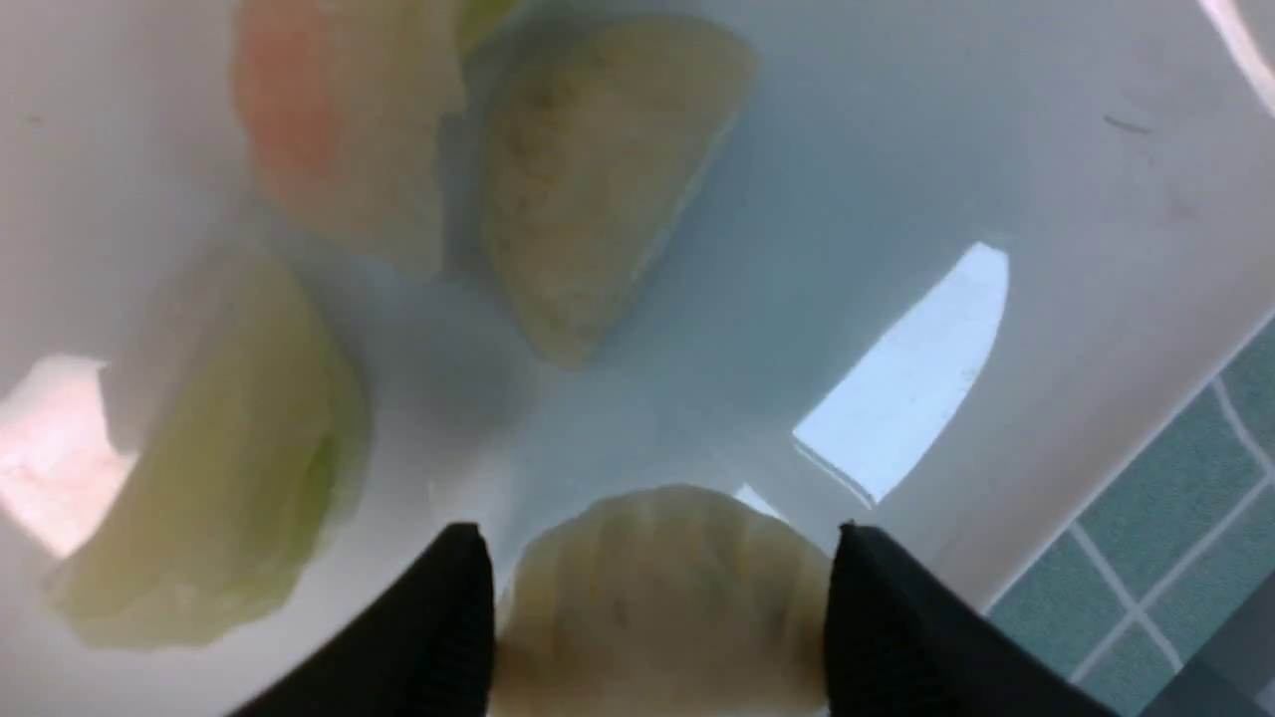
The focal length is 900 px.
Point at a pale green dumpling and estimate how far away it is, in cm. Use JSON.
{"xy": [187, 564], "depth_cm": 13.2}
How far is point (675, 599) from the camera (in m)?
0.107
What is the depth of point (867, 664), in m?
0.101
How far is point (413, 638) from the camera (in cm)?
8.7
